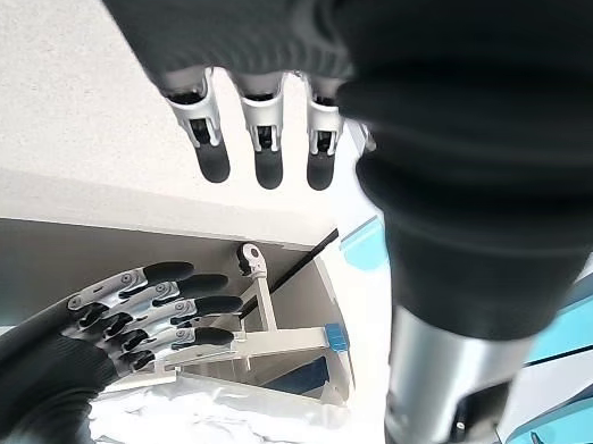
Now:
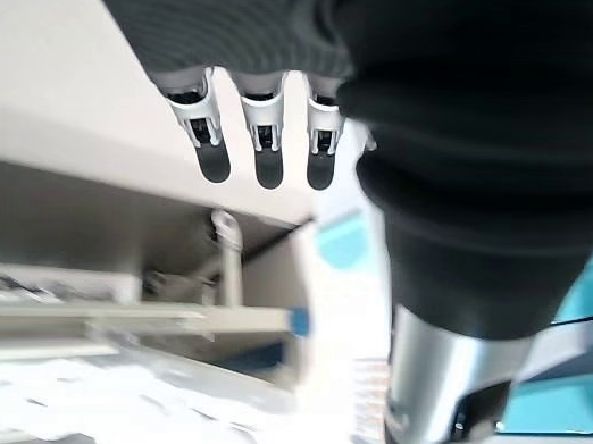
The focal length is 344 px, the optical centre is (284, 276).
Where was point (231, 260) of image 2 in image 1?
[261, 287]
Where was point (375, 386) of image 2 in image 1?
hidden
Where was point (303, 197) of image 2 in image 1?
[321, 220]
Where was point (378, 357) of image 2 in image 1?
hidden
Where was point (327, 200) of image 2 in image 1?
[352, 217]
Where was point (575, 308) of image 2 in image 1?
hidden
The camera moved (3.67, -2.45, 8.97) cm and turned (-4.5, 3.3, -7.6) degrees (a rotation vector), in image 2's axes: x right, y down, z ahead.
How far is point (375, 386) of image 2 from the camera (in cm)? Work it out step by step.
In image 1: hidden, so can't triangulate
Depth: about 45.9 cm
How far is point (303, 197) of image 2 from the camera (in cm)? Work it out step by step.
In image 1: (321, 220)
Lens distortion: small
Corrected for the turn = (321, 220) rotated by (4.5, -3.3, 7.6) degrees = (310, 196)
Shift in x = 310 - 303 = 7 px, too small to triangulate
Depth: about 135.0 cm
